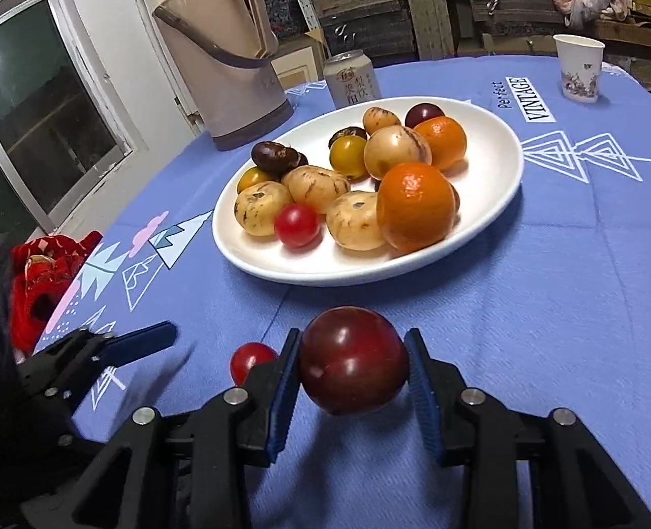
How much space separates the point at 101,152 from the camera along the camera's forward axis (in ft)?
3.723

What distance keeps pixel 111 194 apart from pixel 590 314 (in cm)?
154.8

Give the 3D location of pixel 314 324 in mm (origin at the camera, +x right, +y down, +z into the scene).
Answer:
(-4, 21, 108)

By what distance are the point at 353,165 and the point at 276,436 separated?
22.4 centimetres

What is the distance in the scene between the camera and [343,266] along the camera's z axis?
0.201 metres

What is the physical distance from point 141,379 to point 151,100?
1.501m

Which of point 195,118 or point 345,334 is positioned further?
point 195,118

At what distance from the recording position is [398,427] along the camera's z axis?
130 mm

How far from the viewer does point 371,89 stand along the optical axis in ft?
1.158

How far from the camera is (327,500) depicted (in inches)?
4.56

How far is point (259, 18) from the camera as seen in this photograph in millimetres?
366

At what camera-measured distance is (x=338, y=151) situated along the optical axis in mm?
253

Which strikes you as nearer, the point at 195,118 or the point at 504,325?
the point at 504,325

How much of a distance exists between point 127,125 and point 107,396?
1437mm

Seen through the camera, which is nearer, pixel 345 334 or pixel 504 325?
pixel 345 334

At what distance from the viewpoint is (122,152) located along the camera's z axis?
1216 mm

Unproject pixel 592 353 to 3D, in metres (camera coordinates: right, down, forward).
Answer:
(0.132, 0.046, 0.109)
